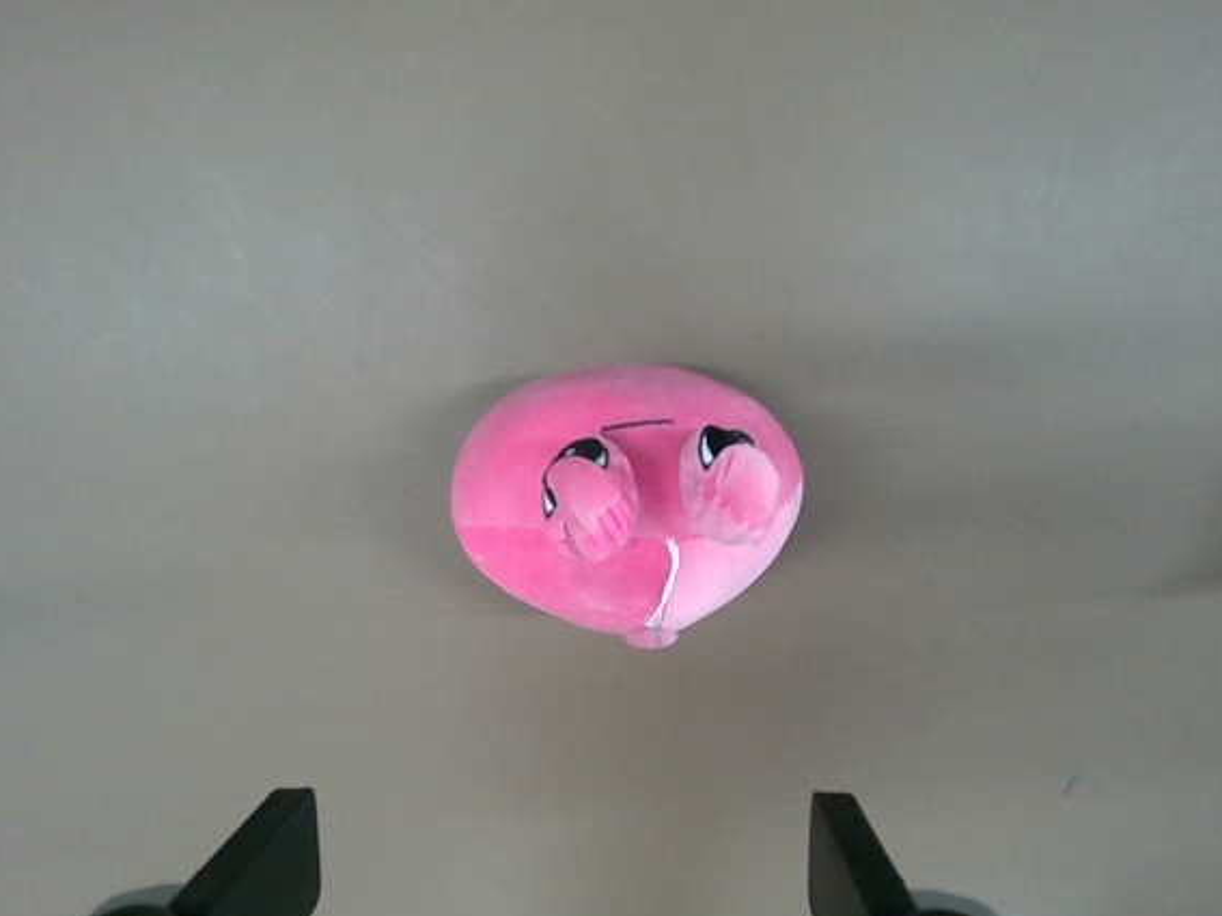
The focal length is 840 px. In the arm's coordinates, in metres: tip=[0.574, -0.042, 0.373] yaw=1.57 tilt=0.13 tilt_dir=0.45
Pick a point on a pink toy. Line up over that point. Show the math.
Pink toy: at (626, 505)
Where the gripper would land: (565, 550)
Error right in the image ≈ 0.026 m
Error up in the image ≈ 0.032 m
Image right, in the arm's axes = (cos(yaw), sin(yaw)) = (cos(1.57), sin(1.57)) = (0.001, 1.000)
Image up, in the arm's axes = (-sin(yaw), cos(yaw)) = (-1.000, 0.001)
Move = error right · image right + error up · image up = 0.026 · (0.001, 1.000) + 0.032 · (-1.000, 0.001) = (-0.032, 0.026) m
Goal = tip + move = (0.574, -0.042) + (-0.032, 0.026) = (0.542, -0.016) m
Length of the move = √((-0.032)² + 0.026²) = 0.041 m
Lined up to begin with (within 0.02 m)? 0.041 ≥ 0.02, so no
